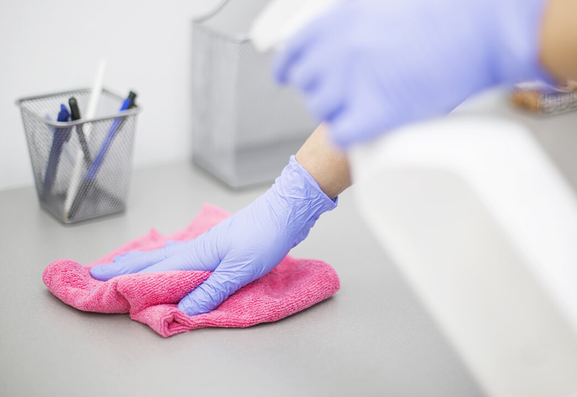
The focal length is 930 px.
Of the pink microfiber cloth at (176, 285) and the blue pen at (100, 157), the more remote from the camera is the blue pen.
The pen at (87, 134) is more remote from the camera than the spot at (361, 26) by 351 mm.
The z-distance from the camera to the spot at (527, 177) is 546 mm.
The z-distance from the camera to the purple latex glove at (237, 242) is 776 mm.
